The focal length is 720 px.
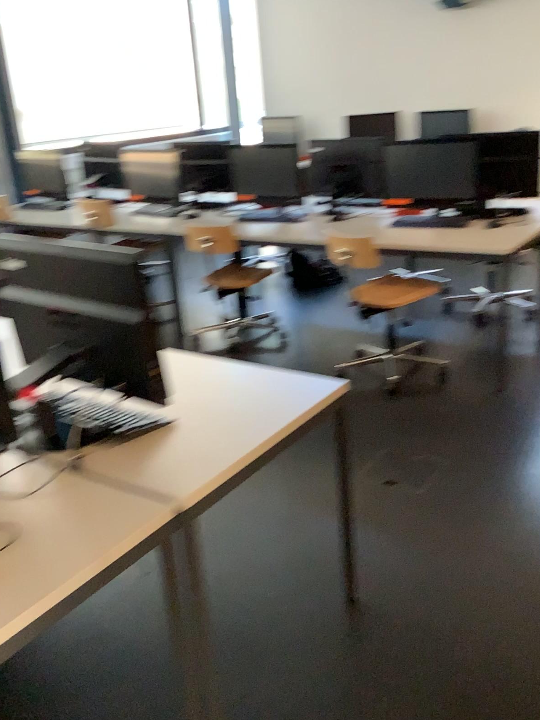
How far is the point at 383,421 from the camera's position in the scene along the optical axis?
11.6 feet

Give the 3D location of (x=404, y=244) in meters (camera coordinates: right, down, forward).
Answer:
(0.68, -0.58, 3.61)

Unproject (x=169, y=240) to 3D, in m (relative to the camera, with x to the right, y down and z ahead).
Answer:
(-0.61, -0.73, 4.42)

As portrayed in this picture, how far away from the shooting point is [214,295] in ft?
15.2

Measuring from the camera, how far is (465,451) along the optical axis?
3.16 metres

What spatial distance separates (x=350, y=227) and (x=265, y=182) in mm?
819

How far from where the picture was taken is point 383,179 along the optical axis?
4.18m

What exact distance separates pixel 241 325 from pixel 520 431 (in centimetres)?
205

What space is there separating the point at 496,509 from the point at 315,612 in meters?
0.86

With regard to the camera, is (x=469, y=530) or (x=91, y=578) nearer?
(x=91, y=578)

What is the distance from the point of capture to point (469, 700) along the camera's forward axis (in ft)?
6.26

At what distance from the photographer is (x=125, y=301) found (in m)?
1.62

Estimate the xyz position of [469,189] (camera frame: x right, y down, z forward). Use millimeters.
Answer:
(1137, -971, 4073)

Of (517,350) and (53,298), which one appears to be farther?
(517,350)

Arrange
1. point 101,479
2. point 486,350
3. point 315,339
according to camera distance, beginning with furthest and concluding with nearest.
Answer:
point 315,339 → point 486,350 → point 101,479

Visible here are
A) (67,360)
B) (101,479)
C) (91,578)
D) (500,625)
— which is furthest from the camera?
(500,625)

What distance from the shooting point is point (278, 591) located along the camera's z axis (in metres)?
2.39

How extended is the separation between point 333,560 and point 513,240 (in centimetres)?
198

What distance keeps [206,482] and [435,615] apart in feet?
3.32

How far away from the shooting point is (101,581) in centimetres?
140

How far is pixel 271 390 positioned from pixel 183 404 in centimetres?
25

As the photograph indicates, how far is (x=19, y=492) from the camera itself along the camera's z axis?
64.7 inches
